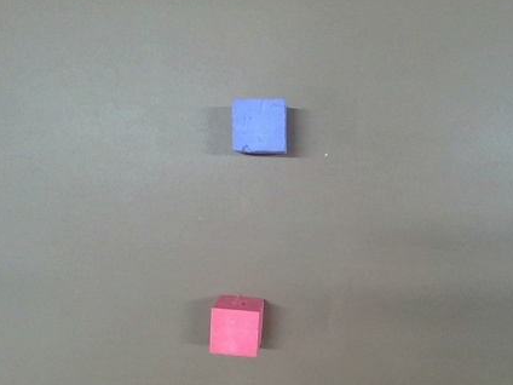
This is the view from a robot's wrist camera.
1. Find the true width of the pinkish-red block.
It measures about 63 mm.
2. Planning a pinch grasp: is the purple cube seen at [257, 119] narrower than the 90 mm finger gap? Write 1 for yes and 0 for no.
1
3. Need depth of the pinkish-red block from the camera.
575 mm or so.
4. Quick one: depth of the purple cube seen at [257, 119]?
Depth: 538 mm.
